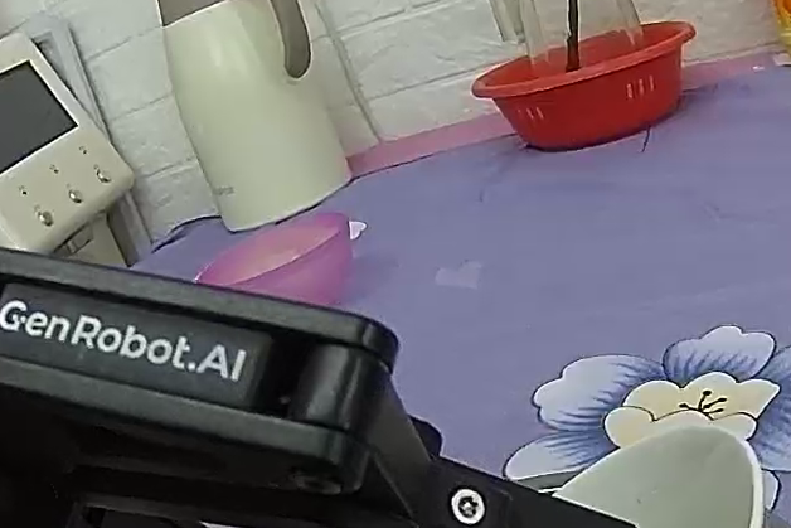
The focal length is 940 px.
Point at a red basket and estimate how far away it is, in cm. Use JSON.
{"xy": [620, 92], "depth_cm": 66.5}
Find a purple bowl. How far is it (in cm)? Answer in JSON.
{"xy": [311, 257], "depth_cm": 52.0}
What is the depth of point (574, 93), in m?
0.663
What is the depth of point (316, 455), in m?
0.102
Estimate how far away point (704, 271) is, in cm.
43.6
